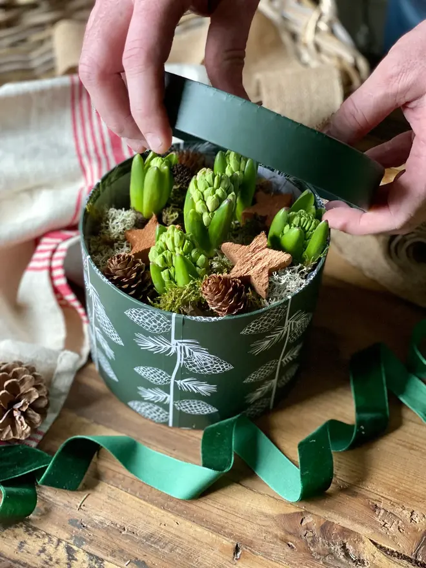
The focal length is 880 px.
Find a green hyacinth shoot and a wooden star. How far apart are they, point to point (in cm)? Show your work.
Green hyacinth shoot: pixel (209, 209), depth ≈ 76.1 cm
Wooden star: pixel (255, 262), depth ≈ 75.6 cm
Offset in the image plane ≈ 6.1 cm
Depth offset = 76.1 - 75.6 = 0.5 cm
Total distance = √(offset in the image plane² + depth offset²) = √(6.1² + 0.5²) = 6.1 cm
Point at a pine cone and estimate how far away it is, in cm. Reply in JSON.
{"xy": [128, 275], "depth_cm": 75.1}
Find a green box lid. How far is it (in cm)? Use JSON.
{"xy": [271, 141], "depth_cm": 67.2}
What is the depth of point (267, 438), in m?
0.82
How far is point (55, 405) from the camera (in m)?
0.85
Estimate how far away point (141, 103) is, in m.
0.69
